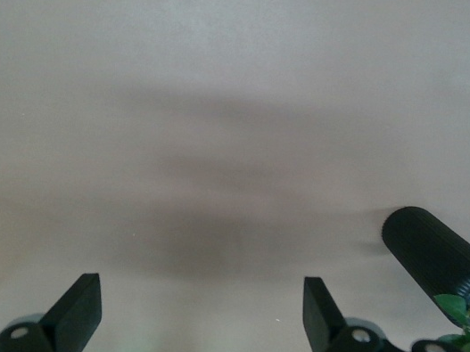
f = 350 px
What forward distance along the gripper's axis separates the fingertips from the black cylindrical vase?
~28.7 cm

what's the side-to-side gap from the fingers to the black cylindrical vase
30.3 cm right

